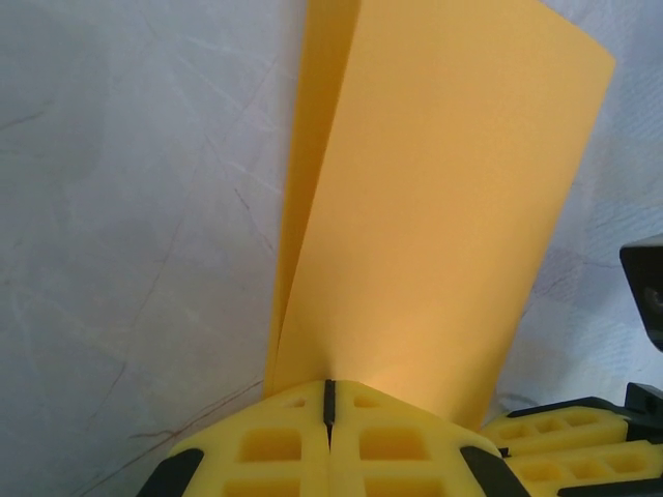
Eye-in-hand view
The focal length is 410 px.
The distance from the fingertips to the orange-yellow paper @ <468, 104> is seventy-six millimetres.
